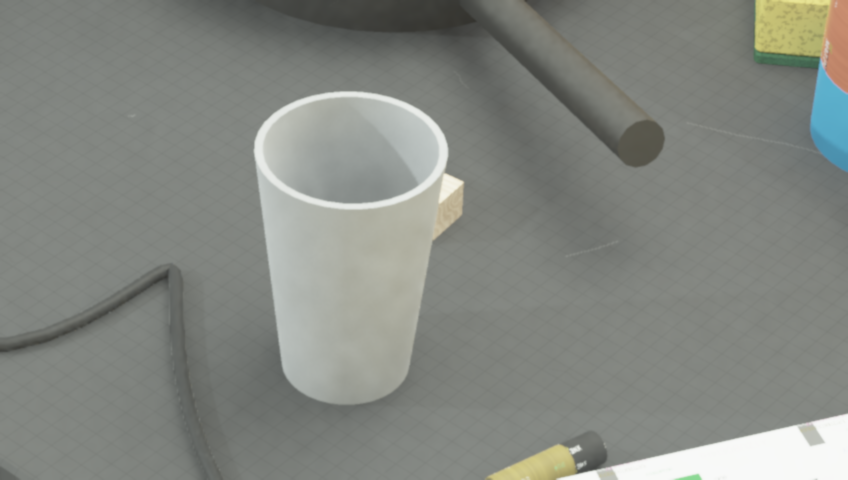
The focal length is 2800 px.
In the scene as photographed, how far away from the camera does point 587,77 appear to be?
119.6cm

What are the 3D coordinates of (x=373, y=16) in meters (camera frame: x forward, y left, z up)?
(1.318, 0.024, 0.105)

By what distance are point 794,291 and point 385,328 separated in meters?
0.196

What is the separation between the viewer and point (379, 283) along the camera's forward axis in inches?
42.62

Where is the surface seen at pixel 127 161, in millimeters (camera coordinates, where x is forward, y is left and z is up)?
(1247, 132, 35)

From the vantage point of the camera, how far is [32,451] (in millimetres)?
1101

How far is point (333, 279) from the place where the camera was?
1078mm

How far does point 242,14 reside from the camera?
1340mm

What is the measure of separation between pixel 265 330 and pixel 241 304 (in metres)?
0.019

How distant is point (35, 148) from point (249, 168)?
3.81 inches

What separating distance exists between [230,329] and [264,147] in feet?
0.355

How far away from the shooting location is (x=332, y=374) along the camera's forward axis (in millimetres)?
1117

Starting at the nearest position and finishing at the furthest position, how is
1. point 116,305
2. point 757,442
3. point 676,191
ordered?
1. point 757,442
2. point 116,305
3. point 676,191

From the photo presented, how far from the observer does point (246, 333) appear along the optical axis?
116.0cm

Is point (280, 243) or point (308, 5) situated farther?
point (308, 5)

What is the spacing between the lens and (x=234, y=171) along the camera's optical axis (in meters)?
1.245

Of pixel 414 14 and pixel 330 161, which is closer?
pixel 330 161
